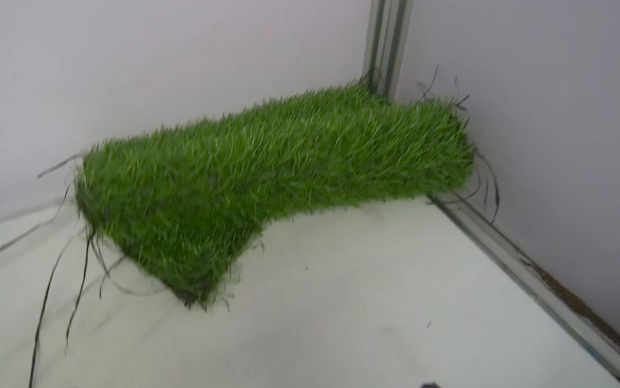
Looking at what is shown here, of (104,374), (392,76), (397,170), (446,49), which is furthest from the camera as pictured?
(392,76)

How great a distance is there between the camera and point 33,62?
26.3cm

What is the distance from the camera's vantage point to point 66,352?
216mm

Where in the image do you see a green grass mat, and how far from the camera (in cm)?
(269, 174), 26.8 cm

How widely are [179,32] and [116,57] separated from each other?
62mm

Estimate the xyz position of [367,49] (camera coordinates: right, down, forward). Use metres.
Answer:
(0.061, -0.155, 0.427)

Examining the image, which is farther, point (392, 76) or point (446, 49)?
point (392, 76)

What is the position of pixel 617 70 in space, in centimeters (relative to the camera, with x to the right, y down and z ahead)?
(18.9, -7.1, 26.3)

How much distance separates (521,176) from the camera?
0.34 m

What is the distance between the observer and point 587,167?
0.29 m

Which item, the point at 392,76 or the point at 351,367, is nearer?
the point at 351,367

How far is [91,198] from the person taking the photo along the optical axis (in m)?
0.23

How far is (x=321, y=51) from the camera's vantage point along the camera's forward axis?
40.4 cm

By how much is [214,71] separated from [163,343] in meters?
0.25

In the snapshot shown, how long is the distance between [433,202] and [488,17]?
0.481 feet

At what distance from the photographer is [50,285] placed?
0.820 ft

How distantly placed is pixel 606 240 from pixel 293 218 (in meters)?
0.23

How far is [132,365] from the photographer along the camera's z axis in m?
0.22
